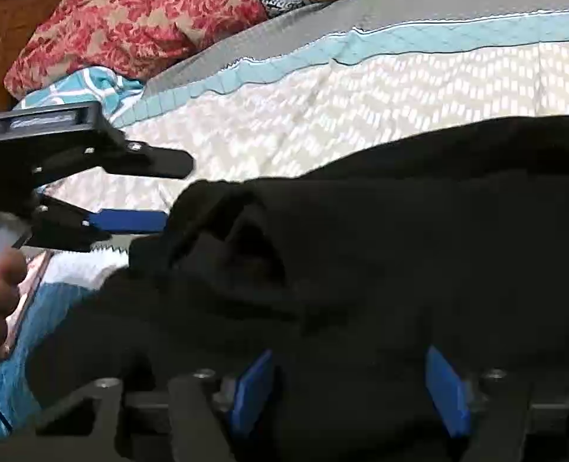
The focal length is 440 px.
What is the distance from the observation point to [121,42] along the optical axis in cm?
80.0

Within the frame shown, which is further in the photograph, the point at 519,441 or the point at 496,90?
the point at 496,90

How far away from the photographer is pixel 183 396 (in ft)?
0.281

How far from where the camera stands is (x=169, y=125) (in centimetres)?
57.0

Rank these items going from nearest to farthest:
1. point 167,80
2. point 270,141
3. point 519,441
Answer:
point 519,441 → point 270,141 → point 167,80

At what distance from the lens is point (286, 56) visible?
0.553 metres

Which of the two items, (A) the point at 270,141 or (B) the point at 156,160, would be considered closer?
(B) the point at 156,160

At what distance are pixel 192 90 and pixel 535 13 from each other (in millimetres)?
481

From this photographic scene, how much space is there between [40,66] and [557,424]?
3.479ft

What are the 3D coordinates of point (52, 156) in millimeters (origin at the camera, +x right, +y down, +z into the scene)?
(-113, -37, 189)

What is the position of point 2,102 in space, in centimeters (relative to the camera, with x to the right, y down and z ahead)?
(-69.6, -31.4, 88.3)

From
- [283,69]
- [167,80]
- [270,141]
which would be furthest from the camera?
[167,80]

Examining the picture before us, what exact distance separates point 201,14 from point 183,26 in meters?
0.044

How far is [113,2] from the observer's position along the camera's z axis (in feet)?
2.845

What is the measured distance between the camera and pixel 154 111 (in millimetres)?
665

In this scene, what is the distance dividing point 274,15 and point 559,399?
72.2 centimetres

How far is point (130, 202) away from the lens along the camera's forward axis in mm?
447

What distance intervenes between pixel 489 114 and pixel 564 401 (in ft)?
0.880

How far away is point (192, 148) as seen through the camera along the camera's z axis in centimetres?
45.8

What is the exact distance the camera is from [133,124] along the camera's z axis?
0.683m

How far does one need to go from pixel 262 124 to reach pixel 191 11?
1.485ft

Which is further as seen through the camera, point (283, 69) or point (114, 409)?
point (283, 69)

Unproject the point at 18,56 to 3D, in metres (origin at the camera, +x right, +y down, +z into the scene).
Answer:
(-0.698, -0.447, 0.918)
